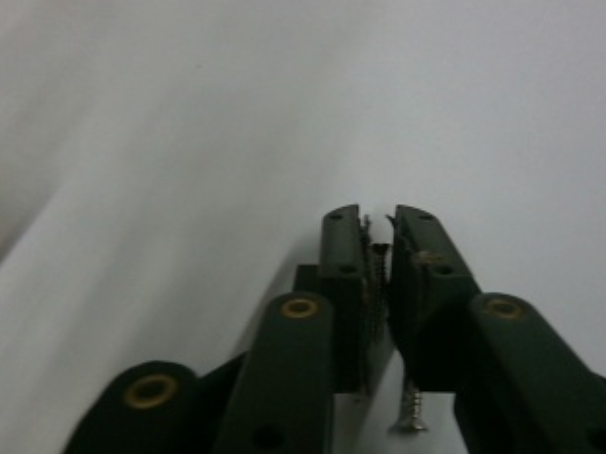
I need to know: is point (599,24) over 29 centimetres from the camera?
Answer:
no
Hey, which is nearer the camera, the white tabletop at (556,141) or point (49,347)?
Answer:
point (49,347)
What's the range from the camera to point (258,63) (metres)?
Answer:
approximately 0.137 metres
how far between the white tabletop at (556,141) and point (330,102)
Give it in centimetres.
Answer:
approximately 7.2 centimetres
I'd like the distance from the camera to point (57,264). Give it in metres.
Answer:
approximately 0.112 metres
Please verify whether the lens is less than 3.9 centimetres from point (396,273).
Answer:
no
